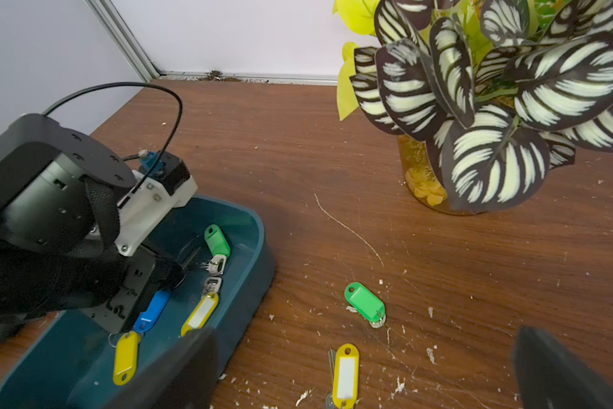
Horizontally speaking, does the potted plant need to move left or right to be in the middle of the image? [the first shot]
Left.

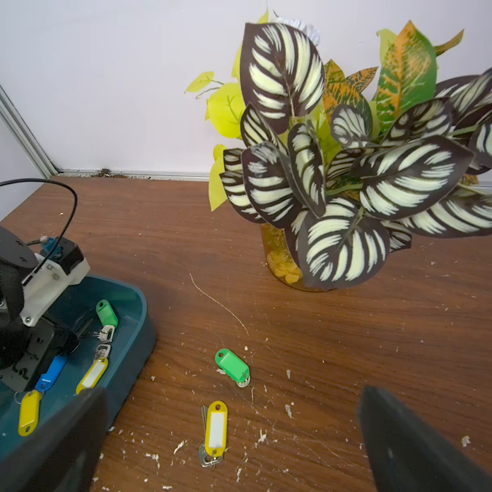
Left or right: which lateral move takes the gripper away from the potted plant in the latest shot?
Left.

